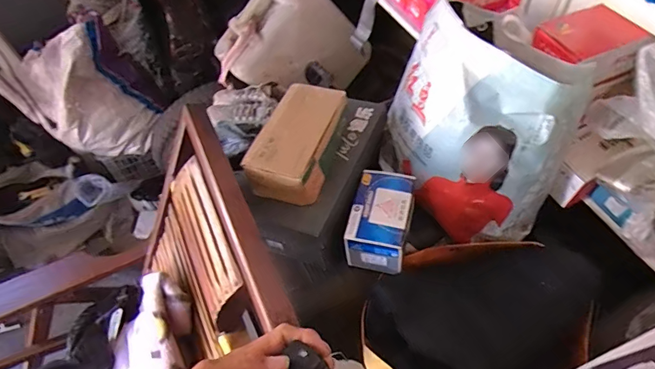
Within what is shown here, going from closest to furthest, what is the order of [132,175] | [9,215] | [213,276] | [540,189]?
[213,276]
[540,189]
[9,215]
[132,175]

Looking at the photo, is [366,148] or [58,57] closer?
[366,148]

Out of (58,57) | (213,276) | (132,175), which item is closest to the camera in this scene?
(213,276)

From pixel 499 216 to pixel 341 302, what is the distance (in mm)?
280

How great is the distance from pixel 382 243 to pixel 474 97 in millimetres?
235

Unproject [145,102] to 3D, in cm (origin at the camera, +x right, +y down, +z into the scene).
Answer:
(-50.1, -22.6, 119.8)

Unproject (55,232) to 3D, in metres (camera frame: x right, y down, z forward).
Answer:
(-0.756, 0.133, 1.207)

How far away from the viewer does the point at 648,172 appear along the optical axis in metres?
0.585

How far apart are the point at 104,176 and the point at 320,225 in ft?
2.743

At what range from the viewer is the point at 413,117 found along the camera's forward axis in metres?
0.692

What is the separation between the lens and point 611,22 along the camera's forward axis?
0.640 metres

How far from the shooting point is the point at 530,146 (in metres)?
0.588

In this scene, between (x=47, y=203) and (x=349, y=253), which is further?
(x=47, y=203)

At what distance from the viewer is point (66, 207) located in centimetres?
122.3

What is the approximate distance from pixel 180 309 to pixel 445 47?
57.6 cm

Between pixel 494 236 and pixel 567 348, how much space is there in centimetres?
19.6

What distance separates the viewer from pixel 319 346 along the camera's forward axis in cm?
36.4

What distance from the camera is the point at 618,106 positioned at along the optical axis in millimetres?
605

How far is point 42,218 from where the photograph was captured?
1.205 m

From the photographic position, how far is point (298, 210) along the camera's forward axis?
0.637 meters

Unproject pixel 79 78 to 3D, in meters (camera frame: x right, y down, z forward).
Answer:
(-0.625, -0.267, 1.096)

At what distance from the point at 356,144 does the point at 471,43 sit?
0.229 metres
